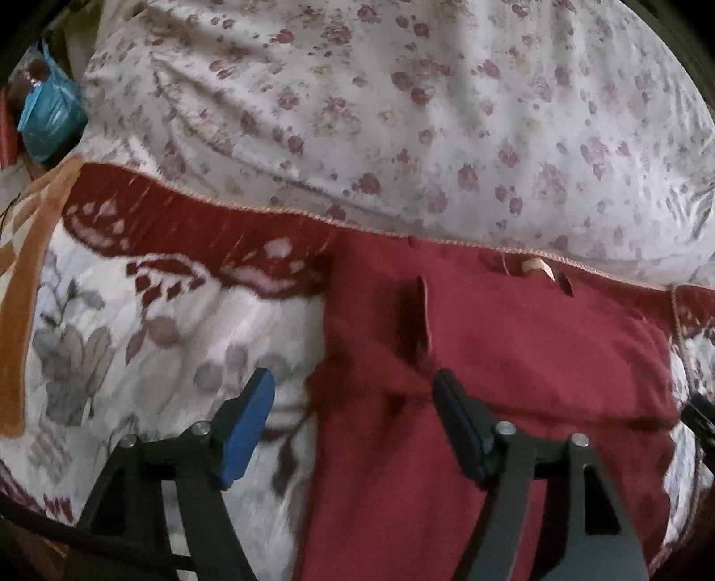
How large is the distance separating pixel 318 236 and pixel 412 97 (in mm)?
193

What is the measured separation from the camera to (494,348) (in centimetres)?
16.7

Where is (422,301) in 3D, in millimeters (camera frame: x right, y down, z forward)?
(44, 2, 173)

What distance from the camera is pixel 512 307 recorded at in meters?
0.211

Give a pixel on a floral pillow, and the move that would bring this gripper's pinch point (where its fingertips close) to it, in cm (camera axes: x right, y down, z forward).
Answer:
(402,112), offset (5.4, -23.9, 11.5)

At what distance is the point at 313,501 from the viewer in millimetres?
123

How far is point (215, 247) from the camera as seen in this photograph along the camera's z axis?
0.282m

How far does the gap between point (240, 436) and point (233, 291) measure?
165 mm

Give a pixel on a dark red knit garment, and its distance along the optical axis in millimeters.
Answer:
(514,367), 161 millimeters

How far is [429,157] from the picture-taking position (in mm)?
263

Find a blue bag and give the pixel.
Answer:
[49, 116]

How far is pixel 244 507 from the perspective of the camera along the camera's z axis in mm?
123

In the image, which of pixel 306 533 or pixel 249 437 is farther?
pixel 306 533

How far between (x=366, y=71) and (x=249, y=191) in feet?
0.674

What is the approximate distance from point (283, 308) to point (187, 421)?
4.70 inches

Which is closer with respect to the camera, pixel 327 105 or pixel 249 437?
pixel 249 437

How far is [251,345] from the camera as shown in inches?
7.76

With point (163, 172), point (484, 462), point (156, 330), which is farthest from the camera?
point (163, 172)

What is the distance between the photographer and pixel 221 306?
0.683ft

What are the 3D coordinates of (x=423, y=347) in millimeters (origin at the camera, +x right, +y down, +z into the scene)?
(41, 28, 158)
